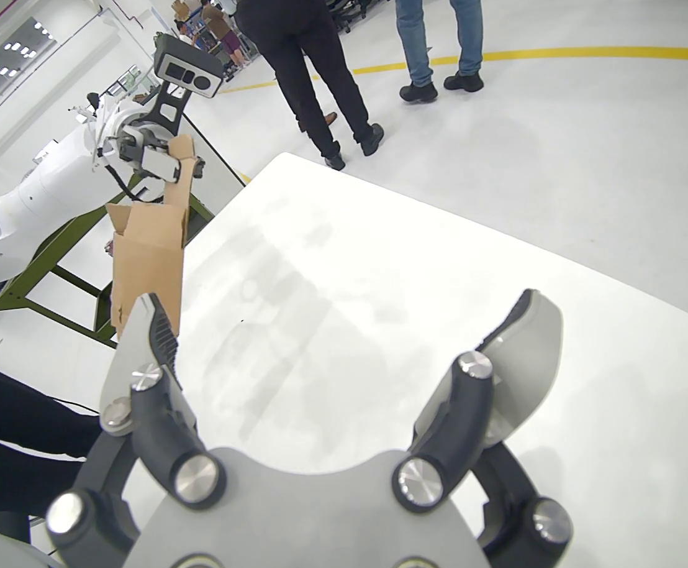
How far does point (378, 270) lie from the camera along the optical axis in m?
0.386

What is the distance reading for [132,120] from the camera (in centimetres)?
32.2

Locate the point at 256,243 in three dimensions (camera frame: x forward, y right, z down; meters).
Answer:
(0.563, -0.174, -0.082)

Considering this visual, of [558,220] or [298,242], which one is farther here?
[558,220]

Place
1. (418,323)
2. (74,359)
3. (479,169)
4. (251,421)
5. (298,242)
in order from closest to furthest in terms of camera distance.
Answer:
(418,323) < (251,421) < (298,242) < (479,169) < (74,359)

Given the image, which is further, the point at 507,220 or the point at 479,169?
the point at 479,169

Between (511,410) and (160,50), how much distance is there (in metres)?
0.398

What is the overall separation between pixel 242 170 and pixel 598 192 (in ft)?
7.614

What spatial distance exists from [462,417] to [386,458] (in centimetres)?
1.9

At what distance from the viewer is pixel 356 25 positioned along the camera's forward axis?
330.1cm

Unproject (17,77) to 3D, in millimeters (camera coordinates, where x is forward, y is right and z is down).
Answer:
(3555, -5022, -3151)

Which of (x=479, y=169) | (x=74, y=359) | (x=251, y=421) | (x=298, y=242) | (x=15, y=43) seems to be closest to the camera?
(x=251, y=421)

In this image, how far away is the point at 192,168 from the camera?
0.829 ft

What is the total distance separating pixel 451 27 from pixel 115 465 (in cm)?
296.3

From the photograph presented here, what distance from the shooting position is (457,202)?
3.983 feet

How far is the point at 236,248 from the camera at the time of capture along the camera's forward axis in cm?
59.1

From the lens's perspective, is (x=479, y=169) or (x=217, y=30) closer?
(x=479, y=169)

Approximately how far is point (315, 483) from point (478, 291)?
0.287 m

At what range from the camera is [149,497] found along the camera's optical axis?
371 millimetres

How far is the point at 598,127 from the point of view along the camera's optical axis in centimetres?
108.4

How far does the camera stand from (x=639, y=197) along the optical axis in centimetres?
87.8

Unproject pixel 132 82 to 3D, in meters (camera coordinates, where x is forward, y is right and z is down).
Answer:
(4.112, -3.371, -3.221)

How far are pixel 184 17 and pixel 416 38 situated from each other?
4.647 meters
